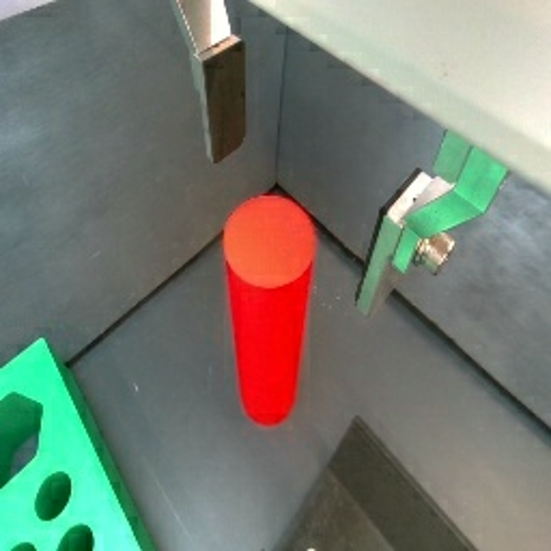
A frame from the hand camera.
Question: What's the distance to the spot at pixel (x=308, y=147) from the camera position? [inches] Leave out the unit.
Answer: 15.1

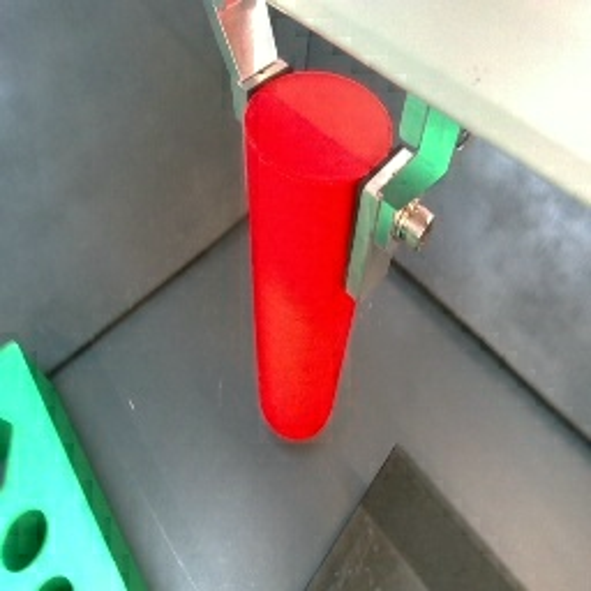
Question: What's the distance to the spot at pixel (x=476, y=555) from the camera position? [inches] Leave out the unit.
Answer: 8.0

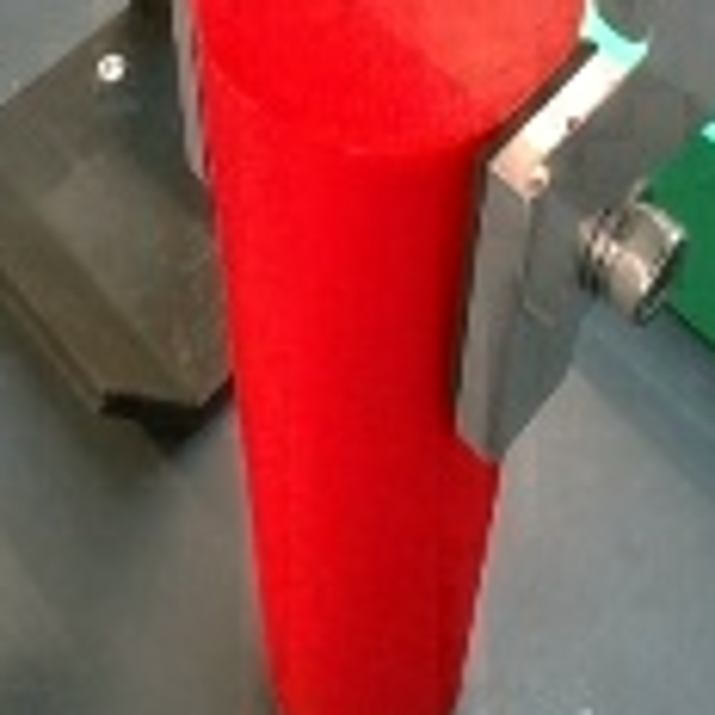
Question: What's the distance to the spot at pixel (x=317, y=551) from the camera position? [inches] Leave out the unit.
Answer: 6.7

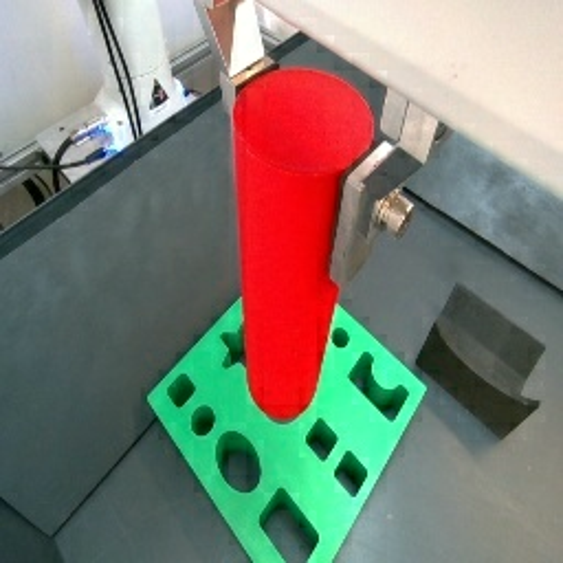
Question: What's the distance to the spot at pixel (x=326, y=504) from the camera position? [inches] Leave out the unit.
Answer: 13.3

